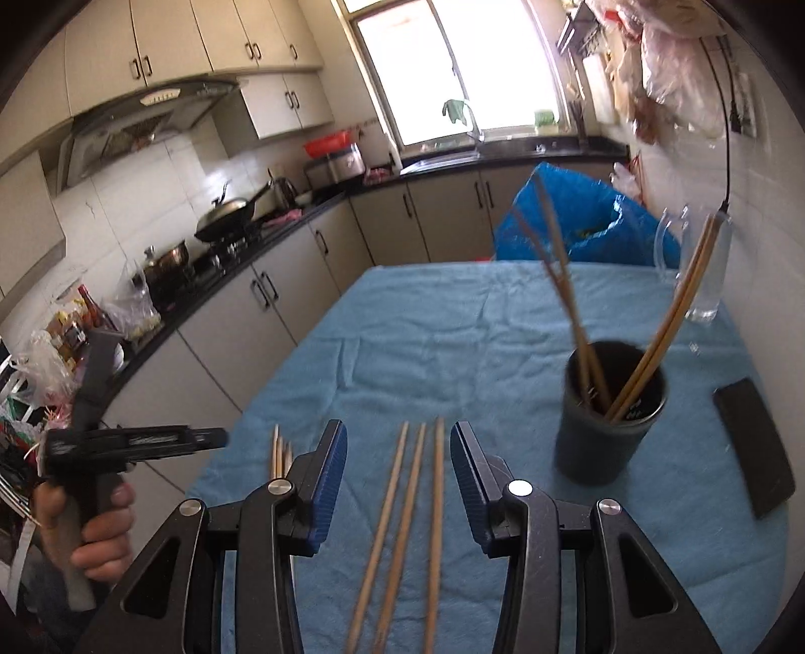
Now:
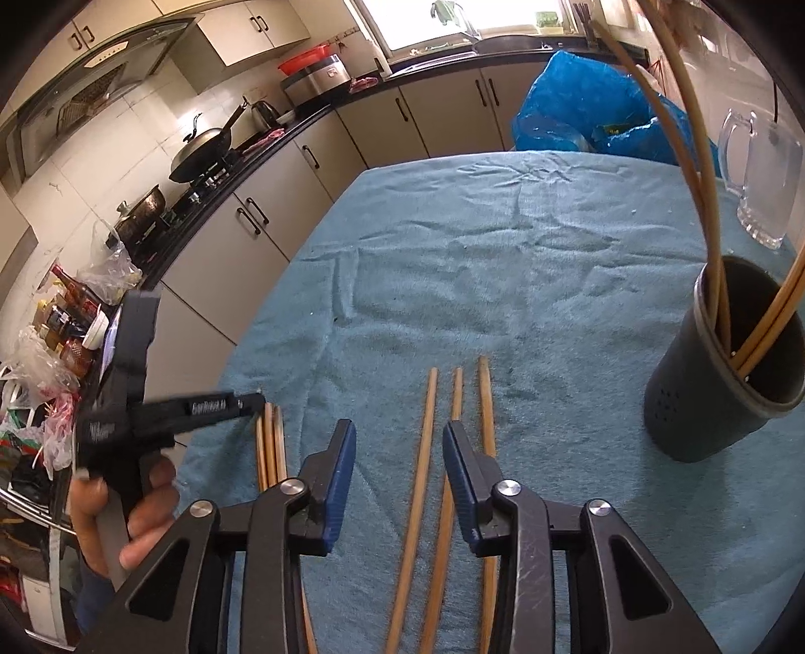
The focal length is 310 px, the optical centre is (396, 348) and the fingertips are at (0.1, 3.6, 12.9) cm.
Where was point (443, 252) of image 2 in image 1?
[422, 344]
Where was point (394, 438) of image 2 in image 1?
[374, 467]
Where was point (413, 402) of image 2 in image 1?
[389, 444]
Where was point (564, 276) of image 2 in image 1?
[507, 363]
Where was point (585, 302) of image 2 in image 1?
[518, 381]
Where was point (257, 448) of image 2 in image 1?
[272, 472]
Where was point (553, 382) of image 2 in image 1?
[488, 434]
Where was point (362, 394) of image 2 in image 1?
[354, 438]
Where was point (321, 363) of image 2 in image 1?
[325, 416]
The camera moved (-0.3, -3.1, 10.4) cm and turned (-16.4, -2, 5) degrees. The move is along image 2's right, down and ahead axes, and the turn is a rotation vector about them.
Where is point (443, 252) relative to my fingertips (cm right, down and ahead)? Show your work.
Same point in image 1: (422, 344)
Lens distortion: too large to triangulate
Depth by eye ~ 29.3 cm
Right of the camera ~ 4.6 cm
Down from the camera ~ -9.5 cm
Offset = (right, down, depth) - fingertips = (4.6, -9.5, 29.3) - (0.1, 3.6, 12.9) = (4.5, -13.1, 16.4) cm
Would the fingertips close on that exact spot? no
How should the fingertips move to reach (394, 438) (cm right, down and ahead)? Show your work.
Same point in image 1: (374, 467)
Lens distortion: too large to triangulate
Depth by eye ~ 21.0 cm
Right of the camera ~ -0.2 cm
Down from the camera ~ 6.3 cm
Offset = (right, down, depth) - fingertips = (-0.2, 6.3, 21.0) - (0.1, 3.6, 12.9) = (-0.3, 2.7, 8.1) cm
Would the fingertips close on that exact spot? no
